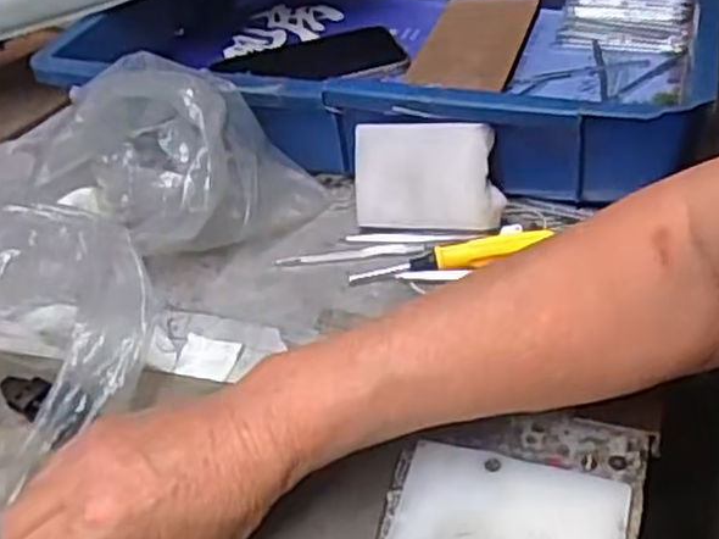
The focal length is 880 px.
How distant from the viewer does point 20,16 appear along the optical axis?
0.590m

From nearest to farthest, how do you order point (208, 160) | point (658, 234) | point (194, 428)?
point (658, 234) < point (194, 428) < point (208, 160)

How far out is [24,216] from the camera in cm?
40.9

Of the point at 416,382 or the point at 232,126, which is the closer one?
the point at 416,382

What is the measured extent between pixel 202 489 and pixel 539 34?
45.9 cm

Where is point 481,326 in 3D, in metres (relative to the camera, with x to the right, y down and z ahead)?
(0.049, 0.022, 0.345)

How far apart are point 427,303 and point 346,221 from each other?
0.611 feet

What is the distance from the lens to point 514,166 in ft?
1.666

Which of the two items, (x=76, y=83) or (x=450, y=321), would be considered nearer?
(x=450, y=321)

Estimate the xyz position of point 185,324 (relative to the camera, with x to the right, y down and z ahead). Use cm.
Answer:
(-9.2, 2.9, 48.8)

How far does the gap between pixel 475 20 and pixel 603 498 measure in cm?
43.3

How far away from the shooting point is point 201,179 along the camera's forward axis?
480 mm

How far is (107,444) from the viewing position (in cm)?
34.9

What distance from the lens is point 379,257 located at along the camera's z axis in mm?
504

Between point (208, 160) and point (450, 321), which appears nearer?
point (450, 321)

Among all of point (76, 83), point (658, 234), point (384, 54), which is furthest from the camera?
point (384, 54)

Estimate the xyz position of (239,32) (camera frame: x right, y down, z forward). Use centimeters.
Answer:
(-9.9, -19.9, 72.5)

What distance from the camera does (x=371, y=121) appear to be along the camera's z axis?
51.2 cm

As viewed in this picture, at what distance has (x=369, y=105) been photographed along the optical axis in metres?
0.501

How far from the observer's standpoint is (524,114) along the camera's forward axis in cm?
46.8

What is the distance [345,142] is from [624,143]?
0.167 m

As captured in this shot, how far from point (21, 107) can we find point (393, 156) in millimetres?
328

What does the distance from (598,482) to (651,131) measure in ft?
0.633
